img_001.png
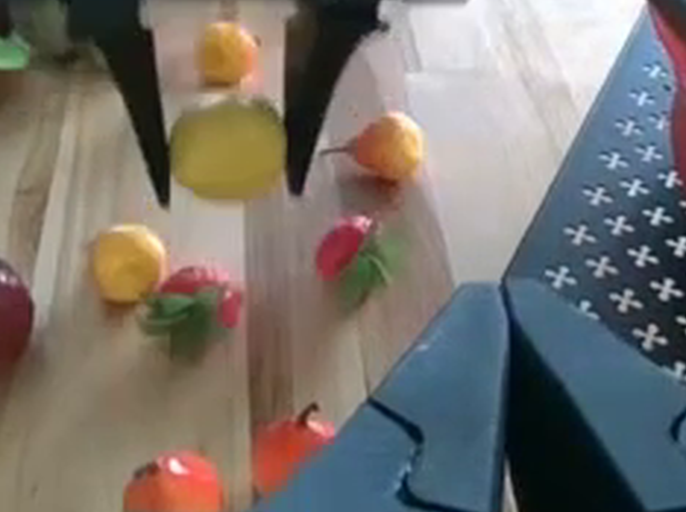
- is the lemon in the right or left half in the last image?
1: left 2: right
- 1: left
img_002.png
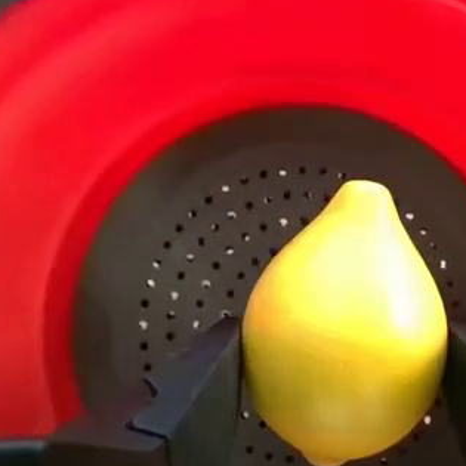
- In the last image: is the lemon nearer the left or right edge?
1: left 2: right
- 2: right
